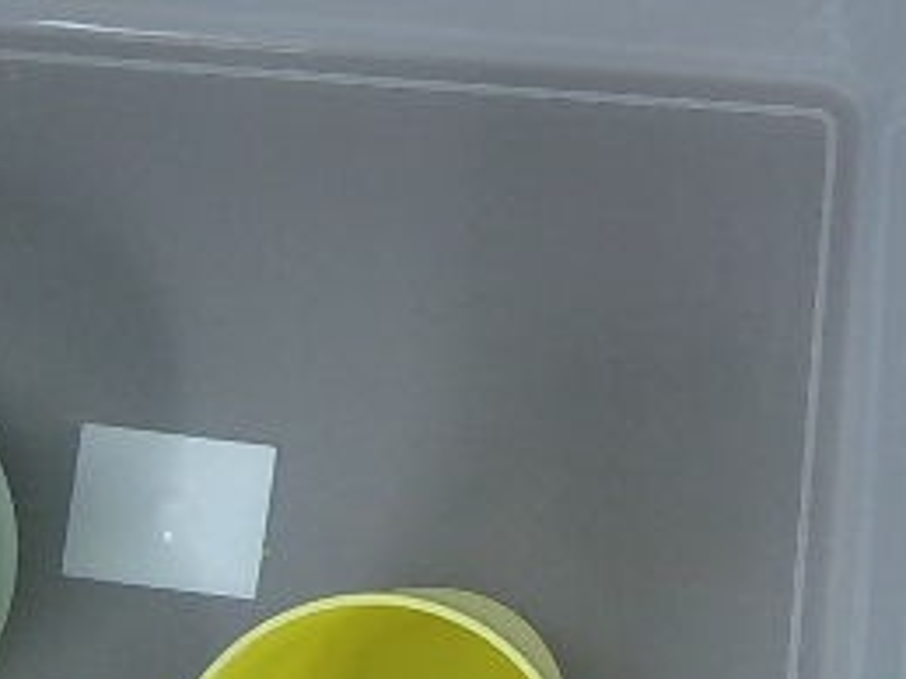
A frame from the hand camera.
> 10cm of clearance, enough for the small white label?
yes
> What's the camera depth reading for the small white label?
37.4cm
